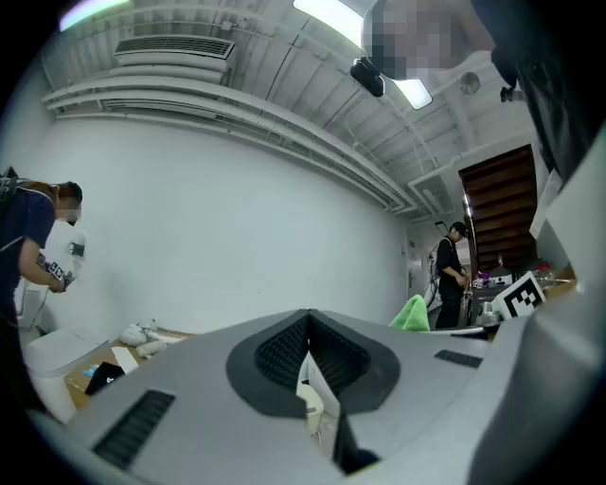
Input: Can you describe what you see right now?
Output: I see a fisheye view of a white-walled room with a grey gripper in front of me, a person on the left, another standing in the background on the right, someone leaning in close at the upper right, and cluttered surfaces on both sides.
Input: is the point at (408,225) more distant from the lens than the point at (256,181)
Answer yes or no.
Output: Yes
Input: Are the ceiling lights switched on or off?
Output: They are switched on.
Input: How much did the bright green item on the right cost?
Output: I can't tell its price from the picture.
Input: How far apart are the point at (381,141) and the cloth at pixel (412,313) in real space, point to point?
Output: 7.2 feet
Input: Depth-wise, which is further back, the point at (436,228) or the cloth at pixel (412,313)?
Output: The point at (436,228)
